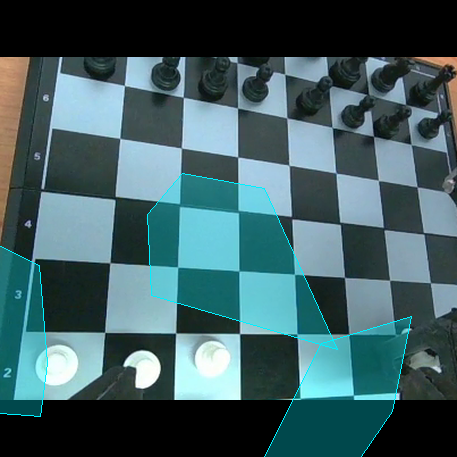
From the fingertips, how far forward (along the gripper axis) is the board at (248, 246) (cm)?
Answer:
13.8
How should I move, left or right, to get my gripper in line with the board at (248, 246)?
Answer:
left
